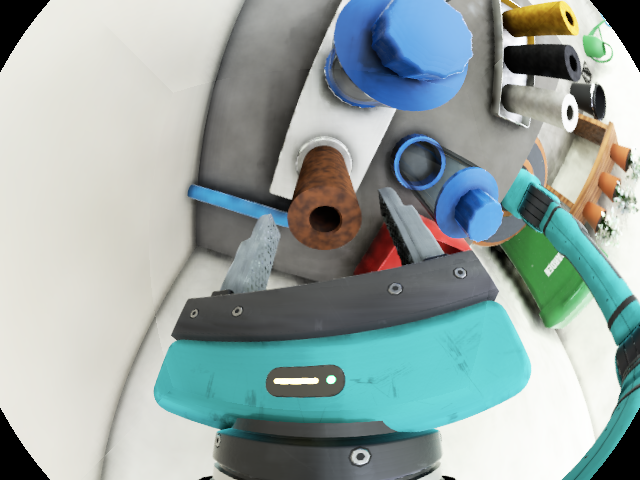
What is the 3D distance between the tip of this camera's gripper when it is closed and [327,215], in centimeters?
2.0

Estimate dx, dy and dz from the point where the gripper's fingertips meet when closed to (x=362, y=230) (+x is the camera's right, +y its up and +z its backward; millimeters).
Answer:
(68, -3, -215)

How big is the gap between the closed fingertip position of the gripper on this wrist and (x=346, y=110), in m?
0.15

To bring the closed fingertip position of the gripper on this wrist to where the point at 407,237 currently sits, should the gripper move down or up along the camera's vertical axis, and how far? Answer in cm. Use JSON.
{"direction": "down", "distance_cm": 1.8}

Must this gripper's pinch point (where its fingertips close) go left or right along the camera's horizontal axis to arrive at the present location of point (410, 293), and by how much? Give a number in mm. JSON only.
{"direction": "right", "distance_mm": 20}

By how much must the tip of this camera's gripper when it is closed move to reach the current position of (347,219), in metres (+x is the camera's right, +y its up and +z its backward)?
(0.014, -0.005, 0.007)

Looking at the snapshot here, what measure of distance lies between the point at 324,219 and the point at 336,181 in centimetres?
3.6

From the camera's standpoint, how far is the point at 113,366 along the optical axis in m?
0.14

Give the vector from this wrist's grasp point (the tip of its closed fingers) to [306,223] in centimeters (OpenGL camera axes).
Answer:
(-1.4, -0.8, 0.5)

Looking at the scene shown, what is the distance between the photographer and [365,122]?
0.744ft

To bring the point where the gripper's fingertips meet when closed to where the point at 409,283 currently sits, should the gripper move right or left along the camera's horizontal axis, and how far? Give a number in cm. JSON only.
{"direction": "right", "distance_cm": 2.1}

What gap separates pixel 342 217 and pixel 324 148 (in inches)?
4.40

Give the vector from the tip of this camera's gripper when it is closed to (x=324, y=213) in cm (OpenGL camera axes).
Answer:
(-0.1, 0.2, -2.3)

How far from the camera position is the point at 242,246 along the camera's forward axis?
124 mm

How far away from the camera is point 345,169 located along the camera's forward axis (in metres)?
0.18

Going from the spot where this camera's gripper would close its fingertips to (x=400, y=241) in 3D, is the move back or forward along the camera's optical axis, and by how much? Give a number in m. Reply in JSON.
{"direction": "back", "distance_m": 0.051}

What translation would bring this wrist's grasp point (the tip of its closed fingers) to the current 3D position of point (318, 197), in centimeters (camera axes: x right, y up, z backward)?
(-0.5, 0.8, 1.7)

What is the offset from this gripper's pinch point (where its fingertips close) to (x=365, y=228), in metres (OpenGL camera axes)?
(0.073, 0.001, -0.212)

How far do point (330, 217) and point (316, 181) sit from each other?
0.04m

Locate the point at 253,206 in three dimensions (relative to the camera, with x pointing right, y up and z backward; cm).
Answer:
(-9.9, 5.0, -31.2)
